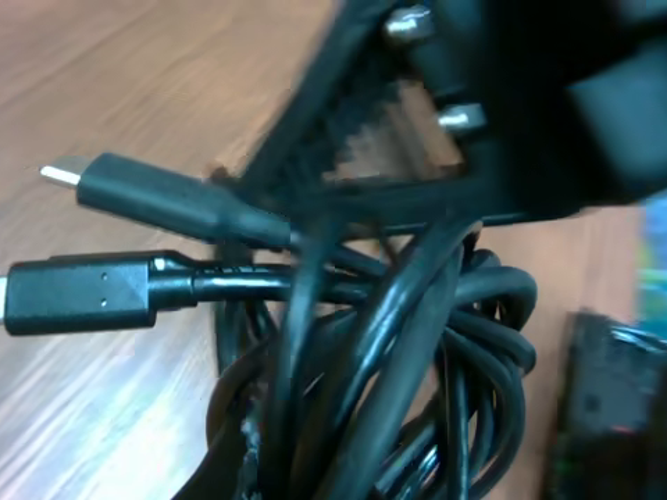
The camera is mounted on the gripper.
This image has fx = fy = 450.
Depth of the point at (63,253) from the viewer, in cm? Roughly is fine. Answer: 35 cm
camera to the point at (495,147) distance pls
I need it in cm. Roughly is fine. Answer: 8 cm
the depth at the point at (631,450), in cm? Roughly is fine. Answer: 26 cm
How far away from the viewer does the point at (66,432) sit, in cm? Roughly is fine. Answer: 29 cm
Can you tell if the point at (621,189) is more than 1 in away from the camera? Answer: yes
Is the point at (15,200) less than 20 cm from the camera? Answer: no
